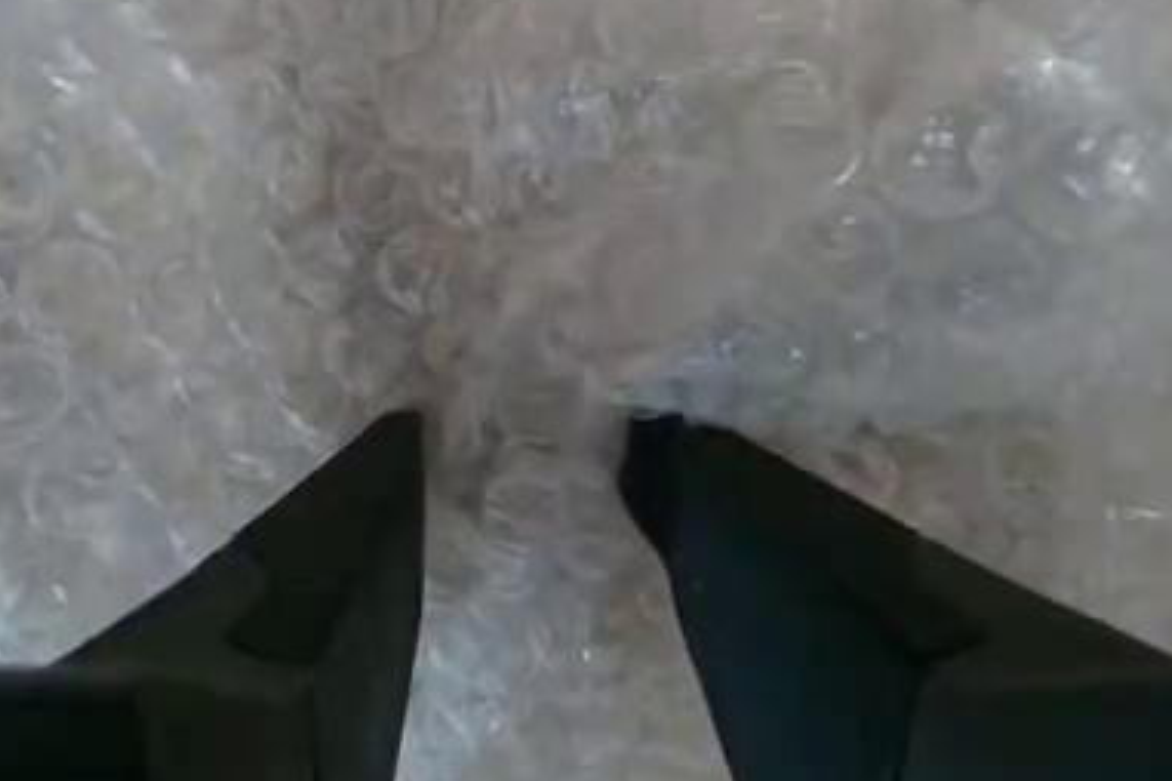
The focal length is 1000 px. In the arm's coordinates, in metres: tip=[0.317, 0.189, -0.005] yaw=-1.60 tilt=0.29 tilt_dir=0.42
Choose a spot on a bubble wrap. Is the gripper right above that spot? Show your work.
Bubble wrap: at (518, 447)
Spot straight below the gripper: (552, 459)
Error right in the picture ≈ -0.004 m
Error up in the picture ≈ 0.002 m
Picture right, in the arm's axes = (cos(yaw), sin(yaw)) = (cos(-1.60), sin(-1.60)) = (-0.029, -1.000)
Picture up, in the arm's axes = (-sin(yaw), cos(yaw)) = (1.000, -0.029)
Move = error right * picture right + error up * picture up = -0.004 * (-0.029, -1.000) + 0.002 * (1.000, -0.029) = (0.002, 0.004) m
Target = tip + move = (0.317, 0.189) + (0.002, 0.004) = (0.319, 0.193) m
Length of the move = sqrt(0.002^2 + 0.004^2) = 0.004 m
Lined up (within 0.02 m)? 0.004 < 0.02, so yes
